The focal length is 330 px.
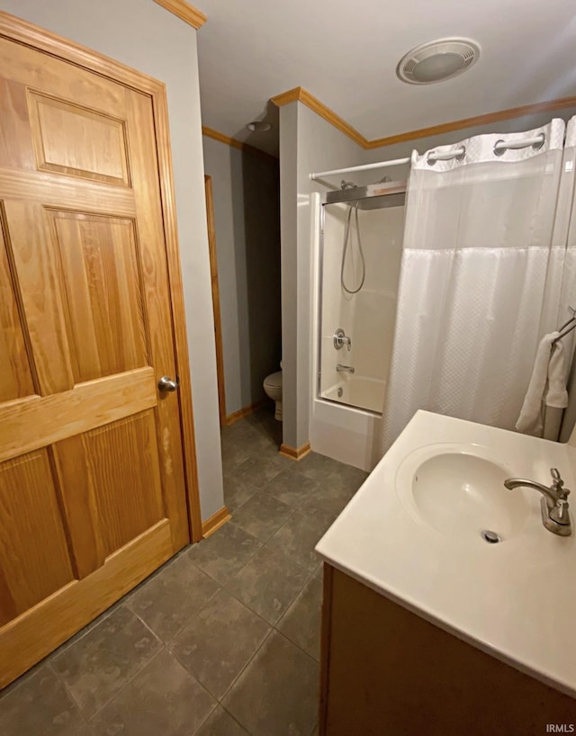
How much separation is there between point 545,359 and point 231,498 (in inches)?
71.5

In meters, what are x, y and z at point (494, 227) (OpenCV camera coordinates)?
(1.01, -0.69, 1.59)

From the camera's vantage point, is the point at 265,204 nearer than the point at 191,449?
No

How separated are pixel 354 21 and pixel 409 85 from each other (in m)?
0.64

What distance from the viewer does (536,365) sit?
140 cm

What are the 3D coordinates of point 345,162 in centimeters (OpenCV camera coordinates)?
(43, -153, 243)

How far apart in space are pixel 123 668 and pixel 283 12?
260 cm

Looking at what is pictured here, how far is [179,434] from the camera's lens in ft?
5.03

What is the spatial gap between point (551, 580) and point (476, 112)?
267 centimetres

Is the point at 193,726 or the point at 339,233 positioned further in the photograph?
the point at 339,233

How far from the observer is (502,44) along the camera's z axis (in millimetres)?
1508

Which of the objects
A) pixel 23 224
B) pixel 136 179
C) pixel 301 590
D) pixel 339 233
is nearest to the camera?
pixel 23 224

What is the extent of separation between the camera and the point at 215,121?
2.27 meters

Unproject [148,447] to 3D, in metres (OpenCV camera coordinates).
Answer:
(-0.61, 0.35, 1.42)

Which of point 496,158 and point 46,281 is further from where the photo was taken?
point 496,158

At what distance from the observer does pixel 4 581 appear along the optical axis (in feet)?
3.52

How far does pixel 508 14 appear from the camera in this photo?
133 cm

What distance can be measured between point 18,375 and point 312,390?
1757 mm

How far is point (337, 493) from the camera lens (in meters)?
2.09

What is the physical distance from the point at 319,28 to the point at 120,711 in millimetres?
2701

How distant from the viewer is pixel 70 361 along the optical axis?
44.6 inches

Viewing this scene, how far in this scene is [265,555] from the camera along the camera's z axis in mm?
1643

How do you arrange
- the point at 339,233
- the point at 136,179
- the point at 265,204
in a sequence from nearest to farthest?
the point at 136,179
the point at 339,233
the point at 265,204
